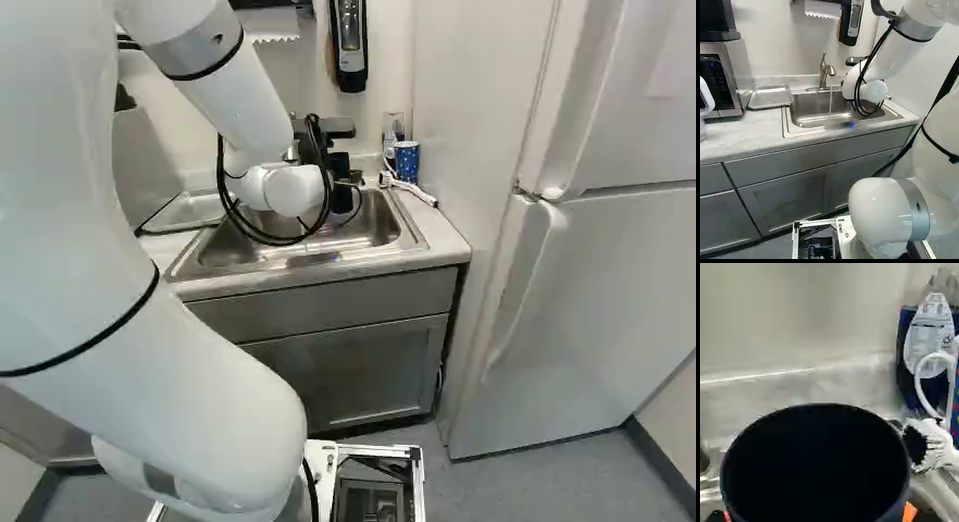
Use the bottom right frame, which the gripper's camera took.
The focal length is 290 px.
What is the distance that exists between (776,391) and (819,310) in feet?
0.415

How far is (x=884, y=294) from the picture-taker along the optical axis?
0.449 meters

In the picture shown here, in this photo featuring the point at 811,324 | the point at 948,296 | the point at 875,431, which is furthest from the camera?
the point at 811,324

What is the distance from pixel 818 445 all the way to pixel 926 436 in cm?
23.9

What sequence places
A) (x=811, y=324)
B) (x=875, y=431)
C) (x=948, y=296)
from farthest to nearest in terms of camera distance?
(x=811, y=324), (x=948, y=296), (x=875, y=431)

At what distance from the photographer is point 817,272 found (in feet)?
1.350

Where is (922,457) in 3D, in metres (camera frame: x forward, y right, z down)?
(0.340, 0.109, 0.077)

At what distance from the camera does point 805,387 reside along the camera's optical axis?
0.443 metres

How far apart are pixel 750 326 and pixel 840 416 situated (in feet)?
1.037

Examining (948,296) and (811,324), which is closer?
(948,296)

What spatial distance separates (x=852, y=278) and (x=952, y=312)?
0.137 meters

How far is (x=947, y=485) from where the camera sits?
13.28 inches

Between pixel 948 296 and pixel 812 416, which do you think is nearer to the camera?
pixel 812 416

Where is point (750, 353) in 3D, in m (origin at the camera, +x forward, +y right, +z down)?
(0.426, -0.111, -0.053)

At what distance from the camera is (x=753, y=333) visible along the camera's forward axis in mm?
417

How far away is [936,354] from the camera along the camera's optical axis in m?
0.370

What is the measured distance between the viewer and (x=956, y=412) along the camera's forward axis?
373 millimetres

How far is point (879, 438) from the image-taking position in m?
0.125

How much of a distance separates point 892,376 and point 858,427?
1.177 ft

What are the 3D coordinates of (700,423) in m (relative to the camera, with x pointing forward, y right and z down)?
(0.416, -0.185, 0.044)

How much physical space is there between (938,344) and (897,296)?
10.3 centimetres

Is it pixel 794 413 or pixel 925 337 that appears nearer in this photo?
pixel 794 413

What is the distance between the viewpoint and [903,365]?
1.449 ft
